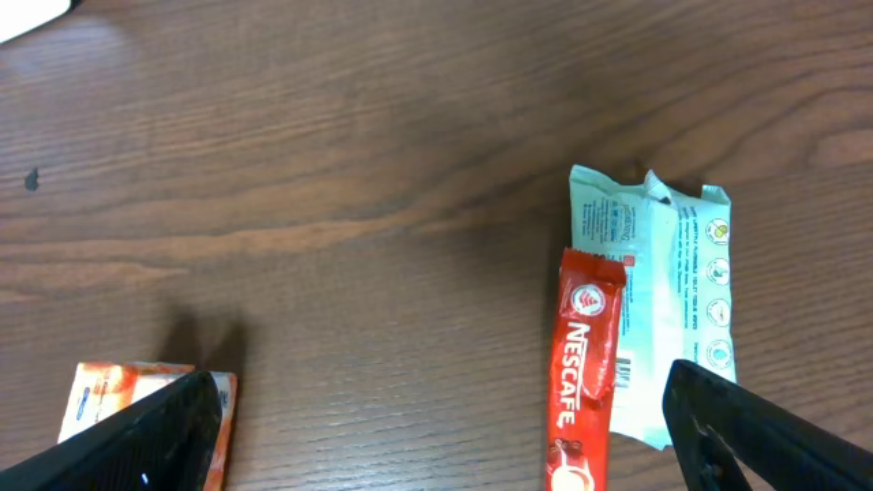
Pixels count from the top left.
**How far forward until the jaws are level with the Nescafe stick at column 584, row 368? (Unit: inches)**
Looks like 3.4 in.

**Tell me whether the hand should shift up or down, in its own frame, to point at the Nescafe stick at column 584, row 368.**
It's down.

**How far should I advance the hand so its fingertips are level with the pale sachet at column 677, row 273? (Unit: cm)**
The pale sachet at column 677, row 273 is 11.2 cm ahead.

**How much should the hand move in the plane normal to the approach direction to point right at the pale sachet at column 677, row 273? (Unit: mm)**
The gripper should go 115 mm right and 28 mm down.

